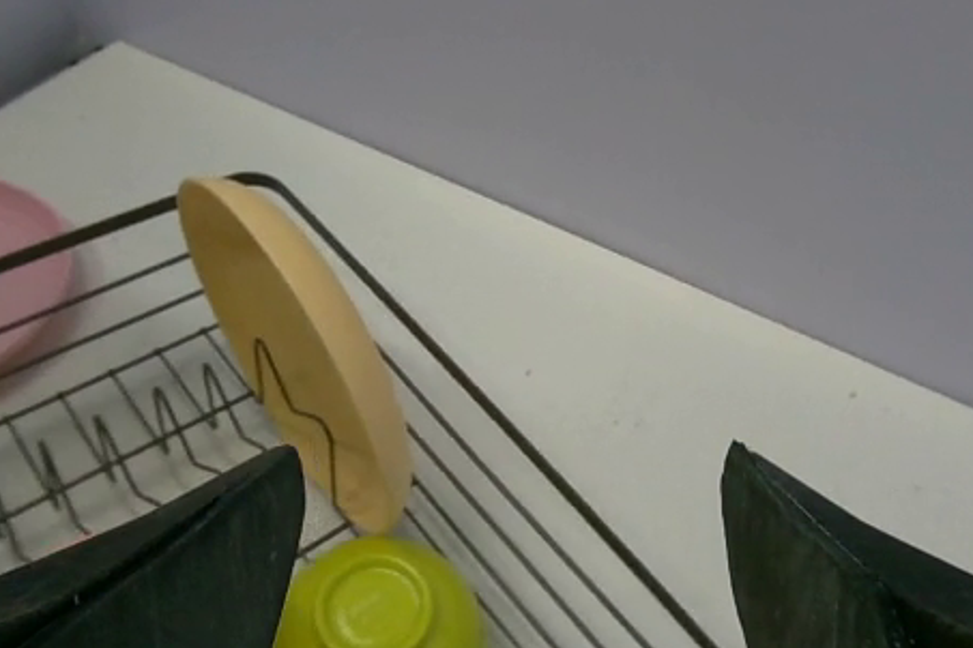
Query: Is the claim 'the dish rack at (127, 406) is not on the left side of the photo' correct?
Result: no
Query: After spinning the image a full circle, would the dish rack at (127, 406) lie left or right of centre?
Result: left
